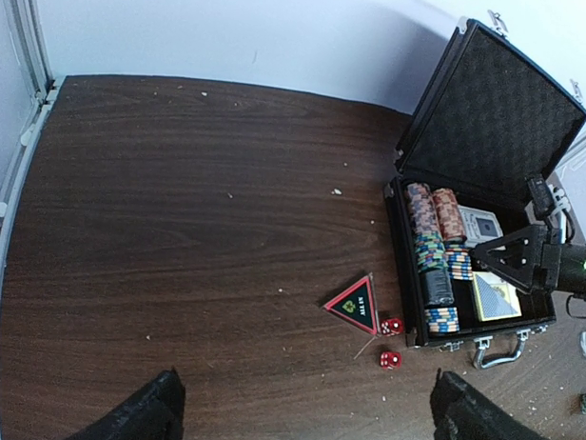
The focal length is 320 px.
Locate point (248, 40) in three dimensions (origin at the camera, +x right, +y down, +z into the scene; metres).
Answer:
(-0.059, -0.234, 0.373)

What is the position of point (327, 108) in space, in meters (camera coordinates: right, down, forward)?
(0.050, -0.163, 0.447)

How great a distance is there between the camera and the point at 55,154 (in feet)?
0.935

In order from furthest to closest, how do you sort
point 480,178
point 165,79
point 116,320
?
point 480,178 → point 165,79 → point 116,320

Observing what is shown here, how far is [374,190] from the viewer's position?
39.9 centimetres

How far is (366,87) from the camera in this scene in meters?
0.463

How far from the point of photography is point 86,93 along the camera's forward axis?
0.332 meters

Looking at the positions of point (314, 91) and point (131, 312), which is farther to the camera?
point (314, 91)

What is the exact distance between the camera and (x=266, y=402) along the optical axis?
0.247m

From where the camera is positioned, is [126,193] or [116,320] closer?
[116,320]

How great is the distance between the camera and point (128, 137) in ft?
1.063

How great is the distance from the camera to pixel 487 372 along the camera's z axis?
0.325 metres

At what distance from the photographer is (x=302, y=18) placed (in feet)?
1.162

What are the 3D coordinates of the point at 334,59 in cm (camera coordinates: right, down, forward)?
(5.7, -22.8, 41.4)

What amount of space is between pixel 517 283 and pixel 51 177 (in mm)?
536

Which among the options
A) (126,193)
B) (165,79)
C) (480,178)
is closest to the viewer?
(126,193)

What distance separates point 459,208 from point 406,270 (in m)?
0.144

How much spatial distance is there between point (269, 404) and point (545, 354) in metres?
0.447

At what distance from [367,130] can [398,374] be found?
1.089 ft

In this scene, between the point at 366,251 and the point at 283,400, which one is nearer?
the point at 283,400

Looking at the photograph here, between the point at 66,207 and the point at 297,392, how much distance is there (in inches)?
11.22

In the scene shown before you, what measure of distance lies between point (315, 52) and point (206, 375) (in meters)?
0.408

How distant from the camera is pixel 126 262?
0.265m
